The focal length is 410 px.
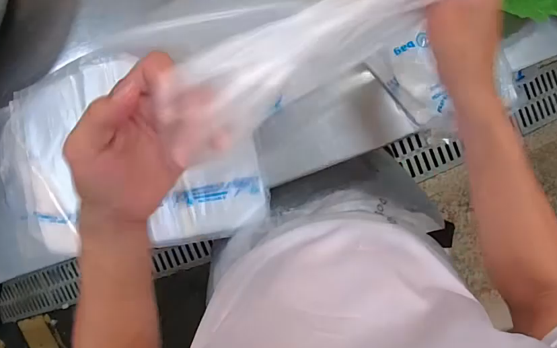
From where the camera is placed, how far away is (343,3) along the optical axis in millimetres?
257

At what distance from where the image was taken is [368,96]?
20.67 inches

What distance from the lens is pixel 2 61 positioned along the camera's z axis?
1.982ft

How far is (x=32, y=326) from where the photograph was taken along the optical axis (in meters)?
1.506

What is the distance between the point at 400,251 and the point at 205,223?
291 millimetres

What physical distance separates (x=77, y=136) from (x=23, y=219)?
0.378 m

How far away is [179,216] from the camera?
56.2cm

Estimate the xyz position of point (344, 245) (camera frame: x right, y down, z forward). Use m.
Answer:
(0.060, 0.065, 0.371)

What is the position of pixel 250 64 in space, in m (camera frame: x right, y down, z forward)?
(-0.017, -0.069, 0.254)

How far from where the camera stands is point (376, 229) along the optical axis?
39.4 centimetres

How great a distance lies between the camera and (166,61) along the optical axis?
24.3cm

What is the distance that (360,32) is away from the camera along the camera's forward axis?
10.85 inches

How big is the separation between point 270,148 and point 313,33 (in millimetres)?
291

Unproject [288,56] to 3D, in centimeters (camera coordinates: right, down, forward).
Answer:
(0.7, -7.6, 25.9)

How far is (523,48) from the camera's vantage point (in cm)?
47.6
